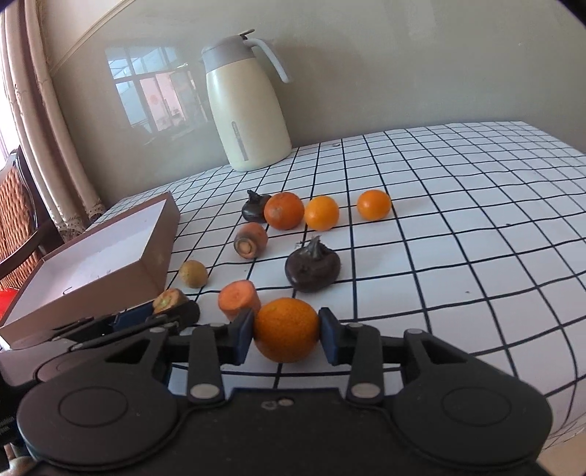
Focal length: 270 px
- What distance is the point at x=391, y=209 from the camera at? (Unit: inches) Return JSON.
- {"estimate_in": 10.8}
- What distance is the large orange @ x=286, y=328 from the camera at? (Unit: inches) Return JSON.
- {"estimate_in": 4.7}
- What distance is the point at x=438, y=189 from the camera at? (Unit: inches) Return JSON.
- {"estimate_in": 11.0}
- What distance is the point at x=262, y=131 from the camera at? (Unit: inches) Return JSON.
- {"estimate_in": 18.6}
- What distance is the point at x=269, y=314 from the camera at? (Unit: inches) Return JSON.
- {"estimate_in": 4.9}
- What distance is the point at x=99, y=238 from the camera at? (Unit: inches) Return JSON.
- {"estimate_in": 16.1}
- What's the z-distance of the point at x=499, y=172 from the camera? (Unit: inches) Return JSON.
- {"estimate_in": 10.7}
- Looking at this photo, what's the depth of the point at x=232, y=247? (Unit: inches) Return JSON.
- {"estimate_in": 11.7}
